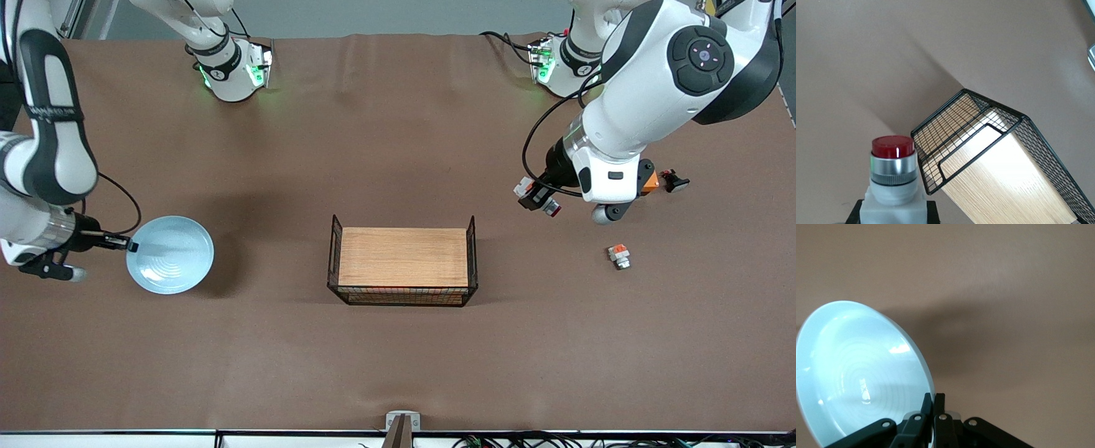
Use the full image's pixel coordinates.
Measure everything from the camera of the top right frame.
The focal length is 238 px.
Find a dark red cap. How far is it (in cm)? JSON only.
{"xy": [892, 147], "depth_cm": 12.8}
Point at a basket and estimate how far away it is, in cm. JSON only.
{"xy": [1001, 179], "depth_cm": 40.6}
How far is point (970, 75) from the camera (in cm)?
50.8
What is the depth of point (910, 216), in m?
0.13
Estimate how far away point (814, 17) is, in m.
0.45
